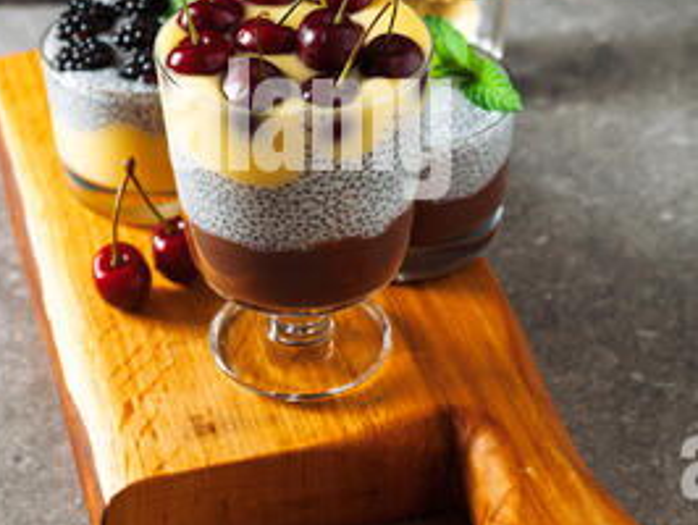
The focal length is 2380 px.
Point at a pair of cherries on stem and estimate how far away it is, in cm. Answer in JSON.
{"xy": [132, 263], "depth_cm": 83.5}
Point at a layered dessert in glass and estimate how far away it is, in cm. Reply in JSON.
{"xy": [297, 171], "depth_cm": 73.8}
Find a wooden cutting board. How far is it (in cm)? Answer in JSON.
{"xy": [321, 452], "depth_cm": 78.0}
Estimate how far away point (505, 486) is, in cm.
76.8
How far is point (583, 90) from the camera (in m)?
1.023
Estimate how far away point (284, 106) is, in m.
0.725
